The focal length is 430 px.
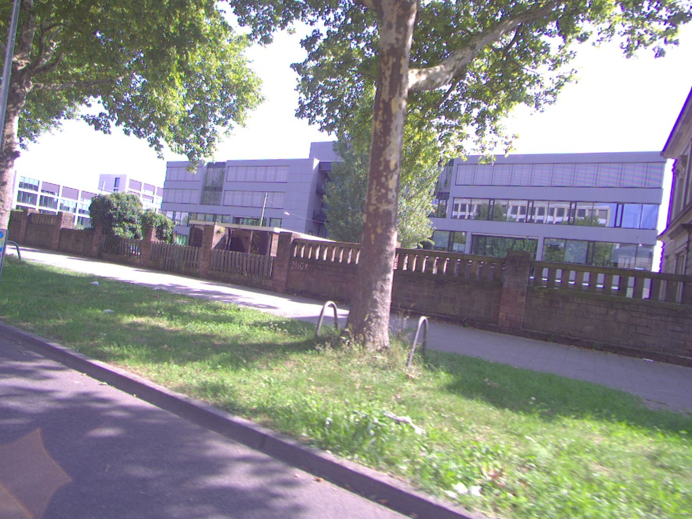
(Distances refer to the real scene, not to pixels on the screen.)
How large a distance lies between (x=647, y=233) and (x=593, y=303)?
35.1m

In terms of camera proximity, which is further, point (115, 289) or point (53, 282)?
point (115, 289)

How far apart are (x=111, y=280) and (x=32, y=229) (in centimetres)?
2099

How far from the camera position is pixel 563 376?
758 centimetres

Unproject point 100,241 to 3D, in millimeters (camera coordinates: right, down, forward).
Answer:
(-14602, -1041, 25082)

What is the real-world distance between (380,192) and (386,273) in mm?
1230

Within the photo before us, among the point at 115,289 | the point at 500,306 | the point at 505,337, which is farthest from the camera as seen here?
the point at 500,306

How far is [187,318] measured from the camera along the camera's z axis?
8199 millimetres

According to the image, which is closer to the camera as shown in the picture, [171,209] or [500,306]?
[500,306]

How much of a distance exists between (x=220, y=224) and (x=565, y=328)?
16380 millimetres

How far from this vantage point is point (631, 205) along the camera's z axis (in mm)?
42772

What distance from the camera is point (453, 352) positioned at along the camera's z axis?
352 inches

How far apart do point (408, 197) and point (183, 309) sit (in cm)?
2525

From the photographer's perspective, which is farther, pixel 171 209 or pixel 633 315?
pixel 171 209

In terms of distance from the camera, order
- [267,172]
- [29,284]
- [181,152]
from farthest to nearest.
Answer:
[267,172], [181,152], [29,284]

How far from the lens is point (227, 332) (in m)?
7.41

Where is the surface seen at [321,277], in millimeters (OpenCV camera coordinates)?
(-995, 725, 17373)

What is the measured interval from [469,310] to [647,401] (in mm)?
7597

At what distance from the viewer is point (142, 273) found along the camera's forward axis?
19.0 metres

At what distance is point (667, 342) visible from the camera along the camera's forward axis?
11816 mm

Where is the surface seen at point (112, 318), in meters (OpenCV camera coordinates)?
(-4.12, 1.01, 7.39)

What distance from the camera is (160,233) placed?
23216 millimetres

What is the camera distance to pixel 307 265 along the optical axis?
1781cm
